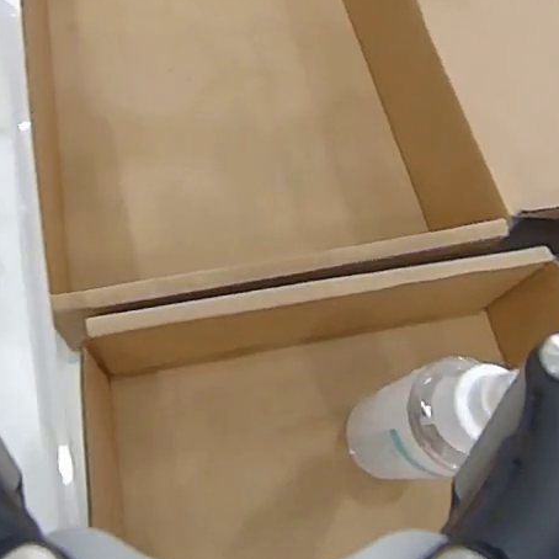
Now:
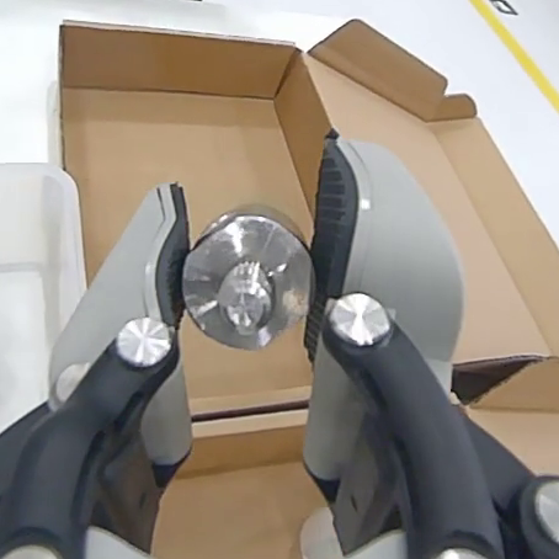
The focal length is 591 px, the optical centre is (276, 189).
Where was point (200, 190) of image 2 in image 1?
[214, 24]
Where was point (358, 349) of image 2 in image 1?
moved
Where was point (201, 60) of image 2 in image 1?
out of view
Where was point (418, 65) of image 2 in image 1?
out of view
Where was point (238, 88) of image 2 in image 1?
out of view
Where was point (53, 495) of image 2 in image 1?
on the gripper
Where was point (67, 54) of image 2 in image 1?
out of view
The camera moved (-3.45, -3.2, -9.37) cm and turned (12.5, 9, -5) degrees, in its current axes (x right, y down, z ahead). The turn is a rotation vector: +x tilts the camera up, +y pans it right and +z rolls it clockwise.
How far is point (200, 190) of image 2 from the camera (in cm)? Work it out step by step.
Same point in image 1: (214, 24)
Lens distortion: small
Without the rotation = (214, 24) rotated by (-12.5, -9, 5) degrees = (131, 146)
Disparity in x = 131 - 200 = -69 px
Pixels from centre = 131 - 276 = -145 px
Depth = (focal length * move right - pixels from centre * move ahead) / disparity = (591 * (-3.45) - (-145) * (-9.37)) / (-69) = (-2038.95 - 1358.65) / (-69) = -3397.6 / (-69) = 49.2 cm
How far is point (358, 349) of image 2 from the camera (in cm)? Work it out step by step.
Same point in image 1: it moved, so can't triangulate
Depth: about 8.6 cm
